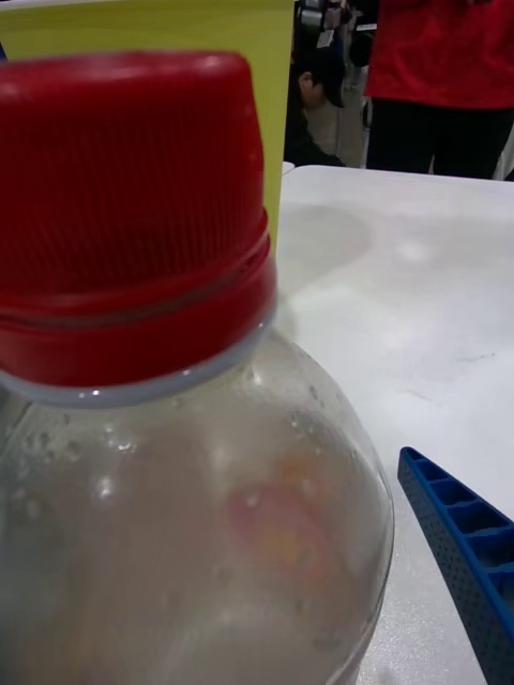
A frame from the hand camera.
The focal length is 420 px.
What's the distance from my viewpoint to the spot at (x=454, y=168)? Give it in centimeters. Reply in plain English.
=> About 129.6 cm.
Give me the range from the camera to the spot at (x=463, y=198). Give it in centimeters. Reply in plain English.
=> Around 60.3 cm.
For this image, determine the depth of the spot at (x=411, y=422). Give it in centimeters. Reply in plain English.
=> 27.6 cm from the camera.
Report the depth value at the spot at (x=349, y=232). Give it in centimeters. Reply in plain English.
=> It's 52.6 cm away.
